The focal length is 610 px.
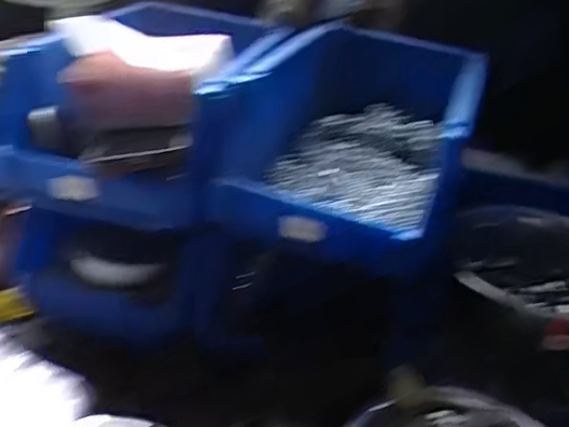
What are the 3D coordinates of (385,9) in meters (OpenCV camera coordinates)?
(0.131, -0.266, 0.792)

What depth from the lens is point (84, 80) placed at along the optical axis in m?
0.582

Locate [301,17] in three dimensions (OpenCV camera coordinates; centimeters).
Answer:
(2.1, -24.6, 76.5)

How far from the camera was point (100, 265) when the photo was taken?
24.25 inches

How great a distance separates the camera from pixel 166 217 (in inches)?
21.48

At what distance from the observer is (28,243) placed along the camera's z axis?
0.663 metres

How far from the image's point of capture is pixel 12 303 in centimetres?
64.4

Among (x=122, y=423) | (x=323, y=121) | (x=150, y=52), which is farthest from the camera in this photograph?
(x=323, y=121)

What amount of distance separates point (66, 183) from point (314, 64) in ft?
1.083

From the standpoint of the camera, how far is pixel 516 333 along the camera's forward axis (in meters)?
0.552

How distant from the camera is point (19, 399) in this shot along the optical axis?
56.3 cm

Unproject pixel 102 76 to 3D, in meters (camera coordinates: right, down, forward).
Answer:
(-0.172, -0.130, 0.577)

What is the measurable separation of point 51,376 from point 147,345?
0.309 feet

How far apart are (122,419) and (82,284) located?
174 millimetres

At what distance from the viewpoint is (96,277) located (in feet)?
2.025

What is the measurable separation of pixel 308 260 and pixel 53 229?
270mm

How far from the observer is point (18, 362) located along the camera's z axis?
0.601m

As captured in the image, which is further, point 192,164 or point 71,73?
point 71,73

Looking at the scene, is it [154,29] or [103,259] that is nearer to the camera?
[103,259]

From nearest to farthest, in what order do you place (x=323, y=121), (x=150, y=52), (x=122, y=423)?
(x=122, y=423), (x=150, y=52), (x=323, y=121)

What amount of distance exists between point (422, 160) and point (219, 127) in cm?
25.9

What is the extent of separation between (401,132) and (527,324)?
280 millimetres
